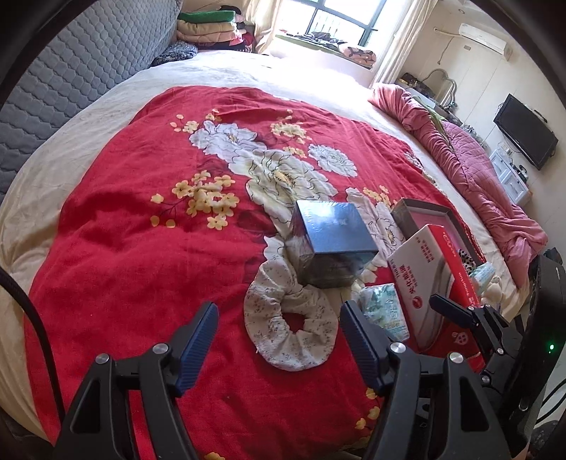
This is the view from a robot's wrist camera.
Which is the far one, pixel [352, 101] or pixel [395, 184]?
pixel [352, 101]
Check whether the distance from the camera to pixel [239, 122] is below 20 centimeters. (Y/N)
N
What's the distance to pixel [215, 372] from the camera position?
16.5 centimeters
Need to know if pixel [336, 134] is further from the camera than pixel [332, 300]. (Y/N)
Y
